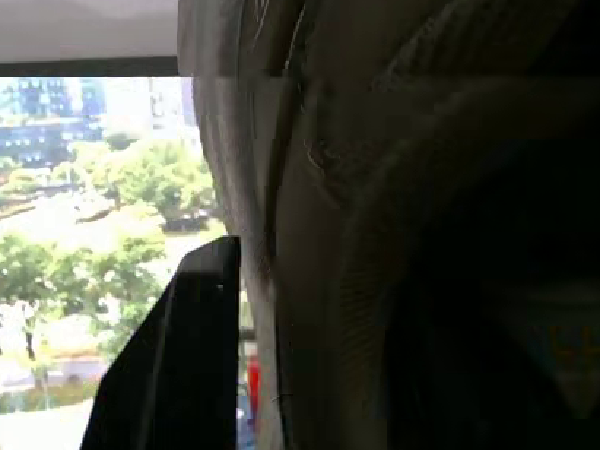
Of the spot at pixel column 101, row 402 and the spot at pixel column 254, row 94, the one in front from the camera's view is the spot at pixel column 101, row 402.
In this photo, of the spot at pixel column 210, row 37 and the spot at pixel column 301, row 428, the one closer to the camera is the spot at pixel column 301, row 428.
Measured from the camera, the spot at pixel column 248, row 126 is 97 millimeters away.
